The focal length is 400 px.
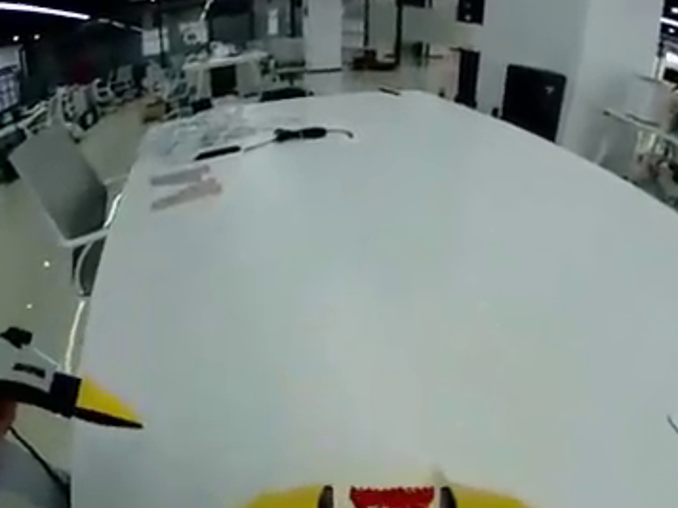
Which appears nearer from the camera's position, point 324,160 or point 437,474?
point 437,474

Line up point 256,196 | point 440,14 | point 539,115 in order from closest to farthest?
point 256,196
point 539,115
point 440,14

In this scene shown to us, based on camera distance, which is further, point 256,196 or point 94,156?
point 94,156

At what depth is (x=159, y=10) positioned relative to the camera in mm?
5229

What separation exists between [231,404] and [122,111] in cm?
681.0

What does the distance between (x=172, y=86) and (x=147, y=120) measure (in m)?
0.62

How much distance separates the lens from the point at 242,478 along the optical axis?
0.28 metres

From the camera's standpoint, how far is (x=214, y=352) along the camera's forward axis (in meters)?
0.41

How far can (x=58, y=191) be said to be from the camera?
1119 millimetres

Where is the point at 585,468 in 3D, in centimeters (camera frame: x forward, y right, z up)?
(25.9, 21.0, -18.1)

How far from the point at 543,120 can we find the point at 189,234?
250.5 centimetres

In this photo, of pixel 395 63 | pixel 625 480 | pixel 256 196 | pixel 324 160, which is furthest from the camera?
pixel 395 63

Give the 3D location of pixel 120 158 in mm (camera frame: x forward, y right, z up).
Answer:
(3766, -2339, 1081)

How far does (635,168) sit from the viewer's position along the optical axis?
8.708 ft

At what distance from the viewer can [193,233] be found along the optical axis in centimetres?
63.1

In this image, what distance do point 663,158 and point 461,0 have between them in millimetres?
2306

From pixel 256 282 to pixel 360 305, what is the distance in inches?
5.59

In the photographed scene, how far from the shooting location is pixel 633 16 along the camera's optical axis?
1.94 m

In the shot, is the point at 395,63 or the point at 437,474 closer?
the point at 437,474

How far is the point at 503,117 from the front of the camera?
8.287 feet

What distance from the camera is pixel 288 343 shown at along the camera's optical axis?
413 mm

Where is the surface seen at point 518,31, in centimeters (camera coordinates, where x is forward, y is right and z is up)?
(245.7, 125.8, 173.5)

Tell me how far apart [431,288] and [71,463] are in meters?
0.45
